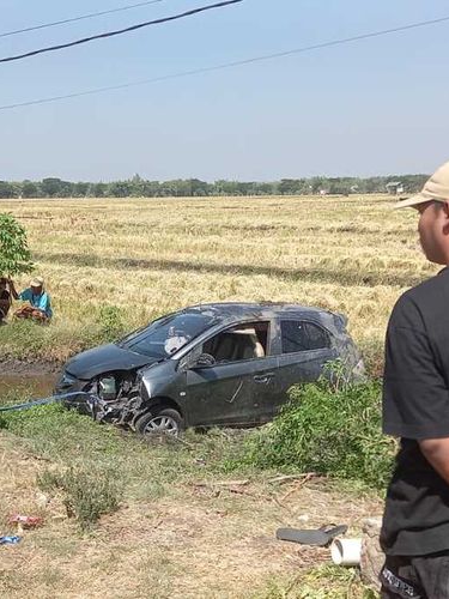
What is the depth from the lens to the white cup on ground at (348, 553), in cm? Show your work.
Edge pixels: (330, 552), (361, 552)
Real span across the view ≈ 18.1 cm
Span in pixels = 361 - 330 = 31 px
Focal length ≈ 880 px
Depth = focal length × real span / span in pixels = 880 × 18.1 / 31 = 513.8 cm
